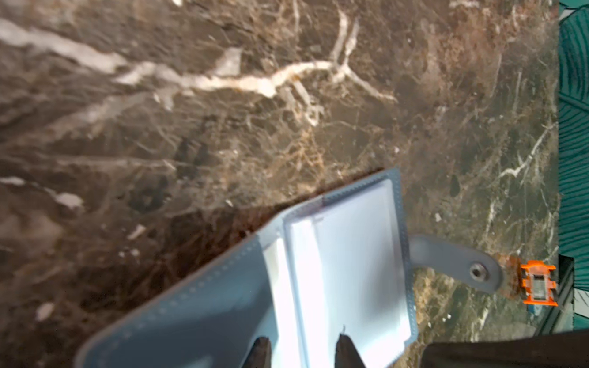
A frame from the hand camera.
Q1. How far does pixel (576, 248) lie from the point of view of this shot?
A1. 48 centimeters

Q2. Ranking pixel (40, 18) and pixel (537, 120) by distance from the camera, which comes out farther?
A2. pixel (537, 120)

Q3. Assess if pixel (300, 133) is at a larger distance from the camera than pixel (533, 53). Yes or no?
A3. no

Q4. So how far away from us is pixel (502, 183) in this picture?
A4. 28 centimeters

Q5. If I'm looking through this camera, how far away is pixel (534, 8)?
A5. 30 centimeters

